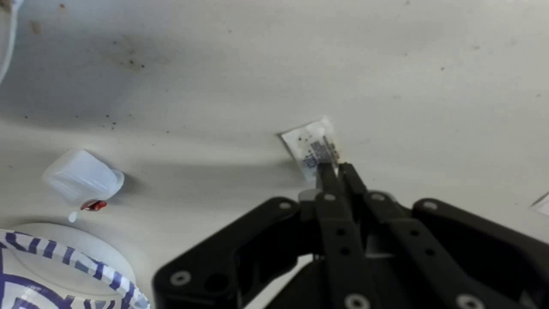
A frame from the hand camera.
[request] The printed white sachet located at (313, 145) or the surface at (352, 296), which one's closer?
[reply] surface at (352, 296)
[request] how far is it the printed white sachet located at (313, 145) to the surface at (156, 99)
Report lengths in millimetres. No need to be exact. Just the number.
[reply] 87
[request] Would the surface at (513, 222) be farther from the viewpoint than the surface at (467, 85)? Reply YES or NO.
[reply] YES
